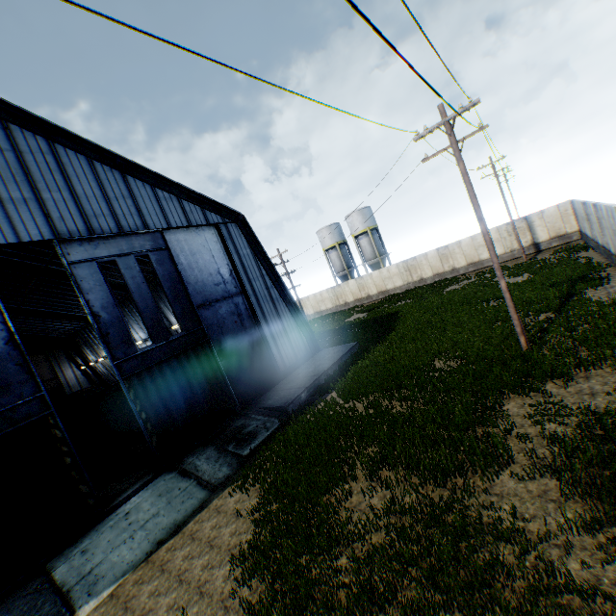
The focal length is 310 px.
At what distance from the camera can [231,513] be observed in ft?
32.0

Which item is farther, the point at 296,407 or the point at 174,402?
the point at 296,407

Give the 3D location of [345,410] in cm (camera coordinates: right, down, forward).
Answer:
(158, 437, 1314)

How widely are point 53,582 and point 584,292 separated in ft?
77.7

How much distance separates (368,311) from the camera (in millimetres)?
34875

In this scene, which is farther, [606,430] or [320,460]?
[320,460]

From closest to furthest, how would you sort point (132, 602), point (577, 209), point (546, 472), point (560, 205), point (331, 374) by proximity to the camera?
point (546, 472), point (132, 602), point (331, 374), point (577, 209), point (560, 205)

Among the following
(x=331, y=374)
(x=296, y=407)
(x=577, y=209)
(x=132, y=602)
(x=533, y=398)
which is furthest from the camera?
(x=577, y=209)

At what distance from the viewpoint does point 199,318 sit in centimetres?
1630

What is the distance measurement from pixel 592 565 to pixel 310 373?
14.3m

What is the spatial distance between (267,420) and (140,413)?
18.3 ft

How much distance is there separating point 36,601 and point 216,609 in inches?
237

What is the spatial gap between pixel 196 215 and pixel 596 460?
1915 cm

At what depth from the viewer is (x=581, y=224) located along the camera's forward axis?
80.5ft

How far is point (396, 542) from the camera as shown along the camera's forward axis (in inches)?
260

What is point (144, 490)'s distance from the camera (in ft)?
39.9

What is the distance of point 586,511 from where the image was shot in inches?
211

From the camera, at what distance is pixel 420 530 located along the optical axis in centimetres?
665

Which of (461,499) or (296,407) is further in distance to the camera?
(296,407)

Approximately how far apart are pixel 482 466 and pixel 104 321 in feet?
46.6

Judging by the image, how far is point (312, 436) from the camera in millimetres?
11539

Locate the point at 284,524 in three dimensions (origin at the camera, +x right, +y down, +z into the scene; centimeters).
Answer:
(-59, 545, 777)

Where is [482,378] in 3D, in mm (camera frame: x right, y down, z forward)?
(6447, 2611, 11367)
